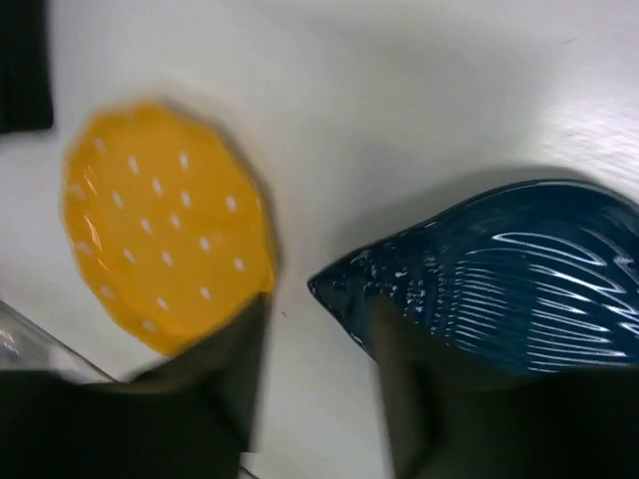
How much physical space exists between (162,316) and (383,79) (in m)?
0.252

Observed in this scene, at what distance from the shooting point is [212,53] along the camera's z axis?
24.4 cm

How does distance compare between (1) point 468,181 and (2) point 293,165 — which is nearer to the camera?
(1) point 468,181

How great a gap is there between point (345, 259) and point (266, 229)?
67 millimetres

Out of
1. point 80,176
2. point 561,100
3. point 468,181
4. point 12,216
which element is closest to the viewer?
point 561,100

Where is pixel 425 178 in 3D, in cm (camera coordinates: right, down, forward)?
(5.5, -3.6, 21.6)

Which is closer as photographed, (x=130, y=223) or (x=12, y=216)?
(x=130, y=223)

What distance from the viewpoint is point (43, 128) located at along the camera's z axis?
311 millimetres

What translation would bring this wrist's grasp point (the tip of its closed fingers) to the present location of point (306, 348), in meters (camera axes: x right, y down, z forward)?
(-0.012, 0.054, 0.136)

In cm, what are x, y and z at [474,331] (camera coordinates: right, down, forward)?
(8.1, 4.8, 21.4)

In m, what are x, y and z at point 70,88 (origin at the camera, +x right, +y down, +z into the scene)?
(-0.198, -0.121, 0.300)

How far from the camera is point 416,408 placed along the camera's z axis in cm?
8.4

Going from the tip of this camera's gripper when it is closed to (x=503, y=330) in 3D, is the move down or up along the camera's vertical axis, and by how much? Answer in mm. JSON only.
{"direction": "down", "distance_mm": 24}

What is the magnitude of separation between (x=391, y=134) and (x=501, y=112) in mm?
56

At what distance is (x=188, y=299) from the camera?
30.9 cm

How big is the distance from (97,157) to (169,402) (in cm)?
29.6

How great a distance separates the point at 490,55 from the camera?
0.187 metres

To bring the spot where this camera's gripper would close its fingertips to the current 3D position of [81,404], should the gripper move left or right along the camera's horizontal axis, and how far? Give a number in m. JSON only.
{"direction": "left", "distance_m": 0.023}

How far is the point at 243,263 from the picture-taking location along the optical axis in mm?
275

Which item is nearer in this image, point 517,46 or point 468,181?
point 517,46

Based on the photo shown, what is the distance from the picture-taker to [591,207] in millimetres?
175

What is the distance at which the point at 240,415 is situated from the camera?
4.05 inches

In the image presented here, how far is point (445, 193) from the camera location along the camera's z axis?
21.4cm

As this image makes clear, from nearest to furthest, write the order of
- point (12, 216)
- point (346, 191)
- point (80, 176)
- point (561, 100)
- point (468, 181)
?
point (561, 100), point (468, 181), point (346, 191), point (80, 176), point (12, 216)

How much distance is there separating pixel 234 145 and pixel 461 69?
0.144 m

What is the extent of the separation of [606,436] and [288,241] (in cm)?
23.6

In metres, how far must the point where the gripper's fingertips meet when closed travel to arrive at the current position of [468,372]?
0.081
